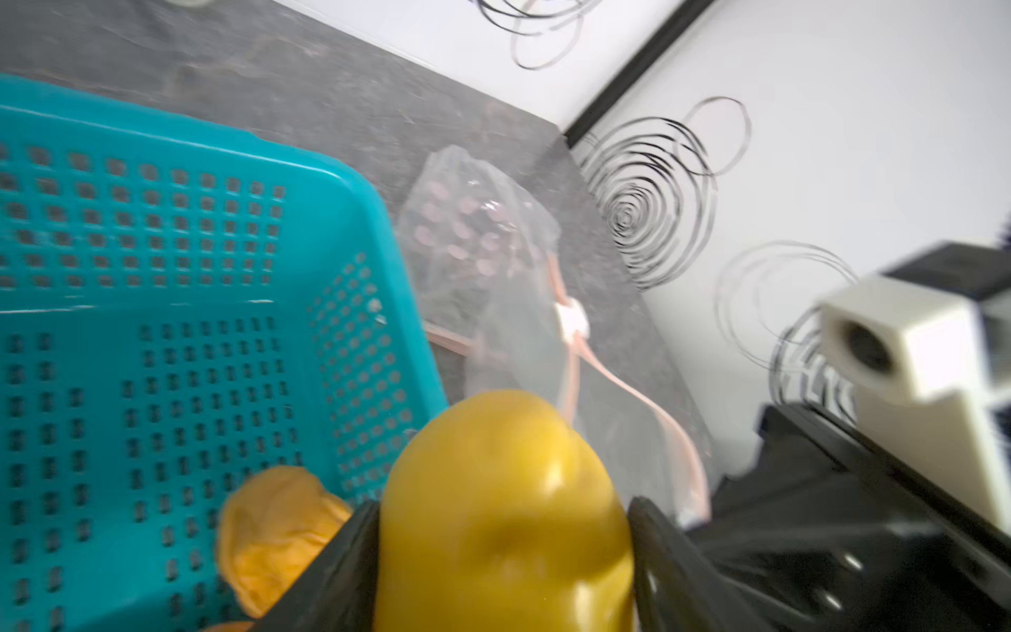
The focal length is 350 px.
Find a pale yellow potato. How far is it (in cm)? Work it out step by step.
Position in the image: (503, 514)
Edges: (380, 510), (624, 510)
Apparent span = 624 - 380 = 244 px
True span ≈ 5.9 cm
Distance from the camera = focal length × true span / apparent span = 350 × 5.9 / 244 = 8.5 cm
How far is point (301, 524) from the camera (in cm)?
17.3
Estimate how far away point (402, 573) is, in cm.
7.8
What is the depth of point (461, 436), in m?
0.088
